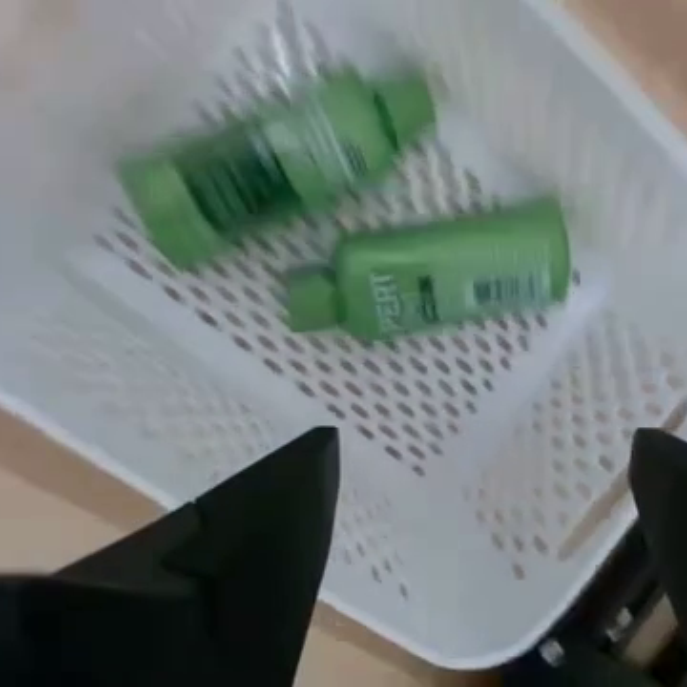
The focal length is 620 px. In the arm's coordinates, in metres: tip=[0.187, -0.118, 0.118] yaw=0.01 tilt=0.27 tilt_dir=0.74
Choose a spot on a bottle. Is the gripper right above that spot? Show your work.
Bottle: at (420, 277)
Where the gripper would land: (395, 346)
Error right in the image ≈ 0.008 m
Error up in the image ≈ 0.024 m
Image right, in the arm's axes = (cos(yaw), sin(yaw)) = (cos(0.01), sin(0.01)) = (1.000, 0.010)
Image up, in the arm's axes = (-sin(yaw), cos(yaw)) = (-0.010, 1.000)
Move = error right * image right + error up * image up = 0.008 * (1.000, 0.010) + 0.024 * (-0.010, 1.000) = (0.008, 0.024) m
Target = tip + move = (0.187, -0.118) + (0.008, 0.024) = (0.195, -0.094) m
Length of the move = sqrt(0.008^2 + 0.024^2) = 0.025 m
Lined up (within 0.02 m)? 0.025 >= 0.02, so no
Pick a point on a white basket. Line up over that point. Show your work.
White basket: at (142, 355)
Where the gripper would land: (395, 346)
Error right in the image ≈ -0.081 m
Error up in the image ≈ 0.000 m
Image right, in the arm's axes = (cos(yaw), sin(yaw)) = (cos(0.01), sin(0.01)) = (1.000, 0.010)
Image up, in the arm's axes = (-sin(yaw), cos(yaw)) = (-0.010, 1.000)
Move = error right * image right + error up * image up = -0.081 * (1.000, 0.010) + 0.000 * (-0.010, 1.000) = (-0.081, -0.001) m
Target = tip + move = (0.187, -0.118) + (-0.081, -0.001) = (0.106, -0.119) m
Length of the move = sqrt((-0.081)^2 + (-0.001)^2) = 0.081 m
Lined up already (within 0.02 m)? 0.081 >= 0.02, so no
